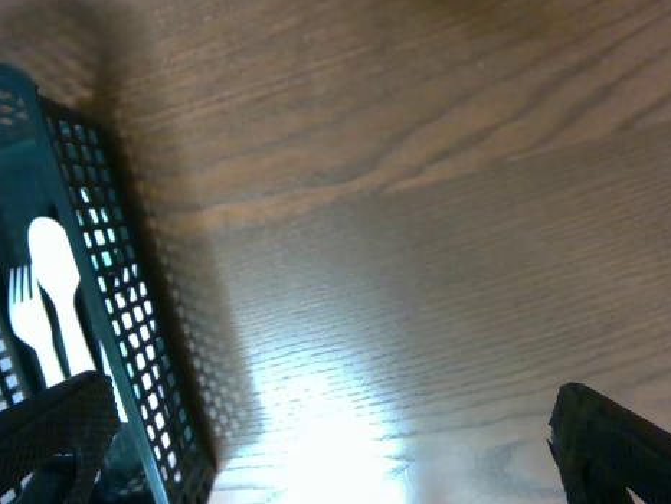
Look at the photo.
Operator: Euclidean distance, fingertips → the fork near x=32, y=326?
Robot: I estimate 296 millimeters.
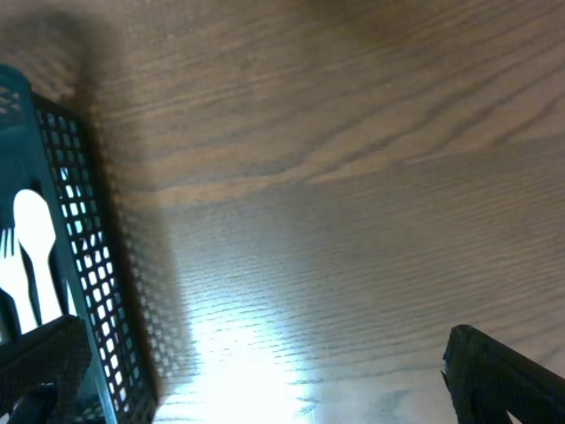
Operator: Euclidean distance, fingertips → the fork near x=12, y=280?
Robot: I estimate 297 millimeters.
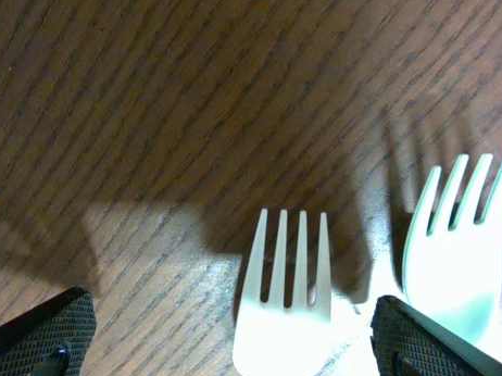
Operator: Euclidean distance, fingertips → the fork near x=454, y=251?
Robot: I estimate 62 millimeters.
